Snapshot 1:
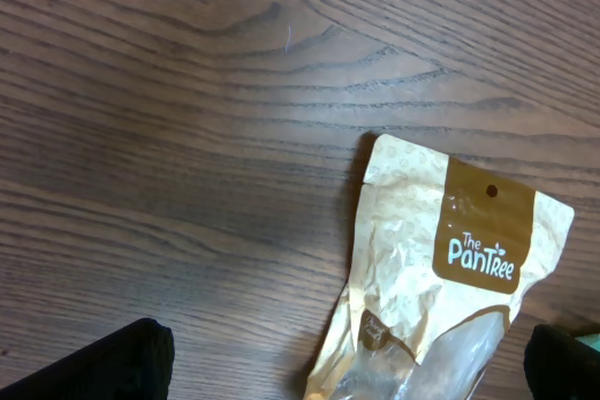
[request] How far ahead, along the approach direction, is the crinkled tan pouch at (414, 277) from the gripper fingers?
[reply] 8.9 cm.
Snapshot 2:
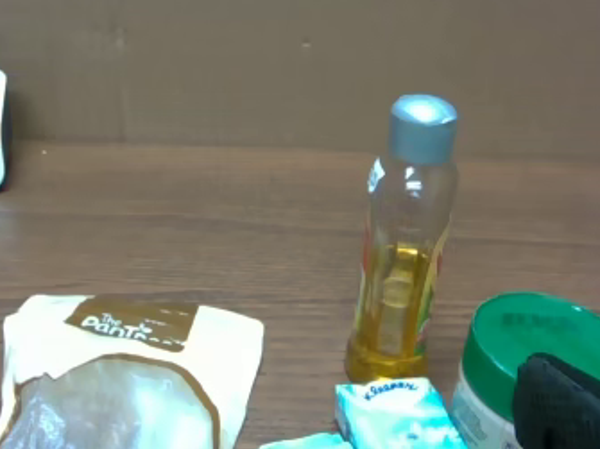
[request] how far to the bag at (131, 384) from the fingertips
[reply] Around 21.3 cm, I'd say.
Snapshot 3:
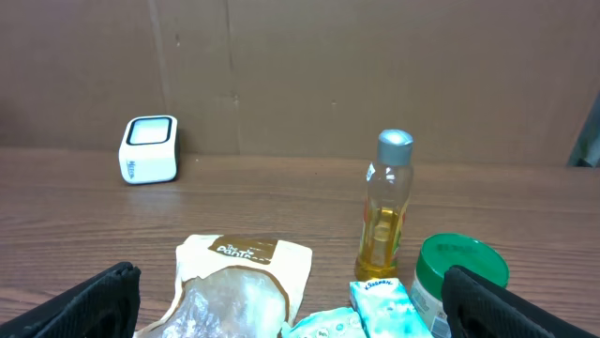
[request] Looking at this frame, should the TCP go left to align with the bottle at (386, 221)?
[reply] No.
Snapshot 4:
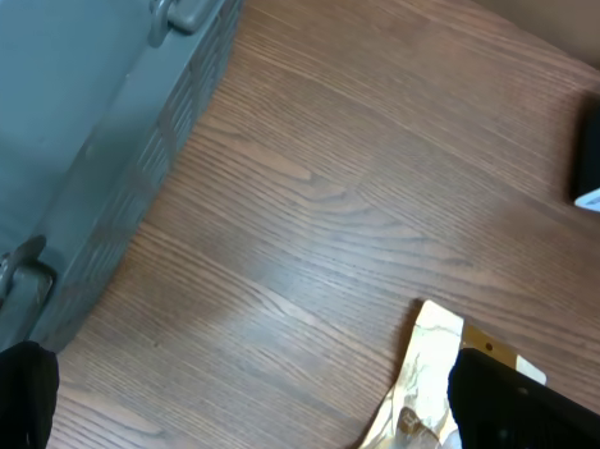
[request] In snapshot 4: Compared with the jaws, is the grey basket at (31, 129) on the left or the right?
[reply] Left!
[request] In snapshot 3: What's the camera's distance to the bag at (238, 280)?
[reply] The camera is 28.6 cm from the bag at (238, 280).
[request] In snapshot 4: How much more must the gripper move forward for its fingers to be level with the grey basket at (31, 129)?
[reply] 32.4 cm.
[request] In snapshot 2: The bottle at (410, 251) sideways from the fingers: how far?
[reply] Probably 8.5 cm right.
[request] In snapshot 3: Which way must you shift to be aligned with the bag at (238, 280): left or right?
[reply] Pretty sure it's left.
